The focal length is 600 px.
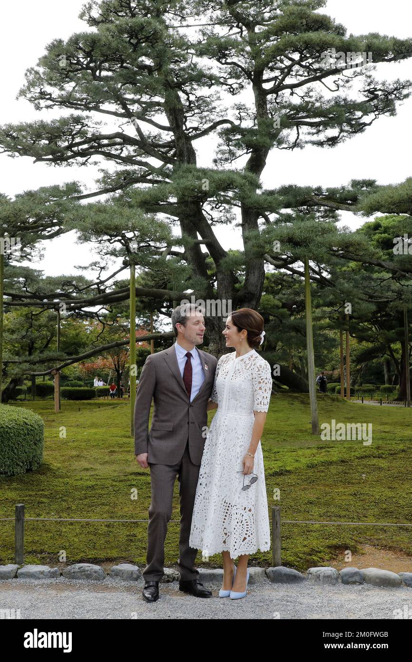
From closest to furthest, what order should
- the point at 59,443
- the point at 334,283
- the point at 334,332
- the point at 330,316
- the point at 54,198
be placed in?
the point at 59,443 → the point at 54,198 → the point at 334,283 → the point at 330,316 → the point at 334,332

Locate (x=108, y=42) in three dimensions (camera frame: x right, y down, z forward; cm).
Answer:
(-194, -572, 1182)

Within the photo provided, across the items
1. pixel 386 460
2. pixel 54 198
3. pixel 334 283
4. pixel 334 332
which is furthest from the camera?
pixel 334 332

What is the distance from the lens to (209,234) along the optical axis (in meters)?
15.2

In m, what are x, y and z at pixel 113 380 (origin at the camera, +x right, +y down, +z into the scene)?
(-6.01, 3.21, 38.84)

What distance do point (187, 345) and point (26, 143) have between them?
1152cm

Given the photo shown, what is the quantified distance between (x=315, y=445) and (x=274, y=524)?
640 cm

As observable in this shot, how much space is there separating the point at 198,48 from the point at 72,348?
15.8 m

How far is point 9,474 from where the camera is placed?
25.1 ft

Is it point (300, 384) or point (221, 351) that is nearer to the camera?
point (221, 351)

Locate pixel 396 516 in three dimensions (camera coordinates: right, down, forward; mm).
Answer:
(1887, 1840, 5910)

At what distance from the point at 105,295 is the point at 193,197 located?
4068 mm

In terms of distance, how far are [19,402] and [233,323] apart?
21364mm

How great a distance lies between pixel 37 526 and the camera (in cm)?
548

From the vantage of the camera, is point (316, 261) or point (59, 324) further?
point (59, 324)

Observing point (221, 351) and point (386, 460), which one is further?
point (221, 351)

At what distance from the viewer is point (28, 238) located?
40.5 ft

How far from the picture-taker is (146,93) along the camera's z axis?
13539mm

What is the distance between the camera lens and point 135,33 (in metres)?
11.9

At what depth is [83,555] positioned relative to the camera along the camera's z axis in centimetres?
465

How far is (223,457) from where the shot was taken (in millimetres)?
3689

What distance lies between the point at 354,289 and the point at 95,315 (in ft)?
23.6

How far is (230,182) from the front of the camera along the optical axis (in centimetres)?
1134
